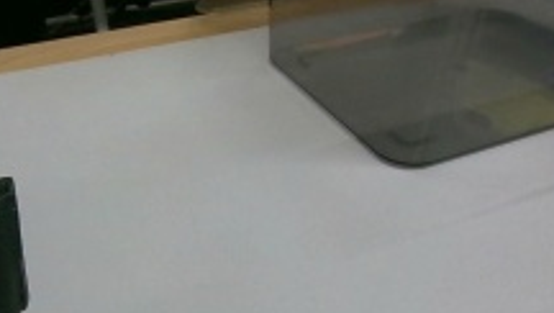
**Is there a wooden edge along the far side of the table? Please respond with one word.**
Yes

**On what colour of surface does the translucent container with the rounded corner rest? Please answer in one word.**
White

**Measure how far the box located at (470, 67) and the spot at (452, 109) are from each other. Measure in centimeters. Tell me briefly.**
About 2.2 centimetres apart.

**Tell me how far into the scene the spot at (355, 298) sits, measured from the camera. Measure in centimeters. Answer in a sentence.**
The camera is 22.3 centimetres from the spot at (355, 298).

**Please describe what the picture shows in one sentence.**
The picture shows a pale tabletop with a wooden edge, a translucent grey container with a rounded corner at the upper right, and part of a dark object at the left edge.

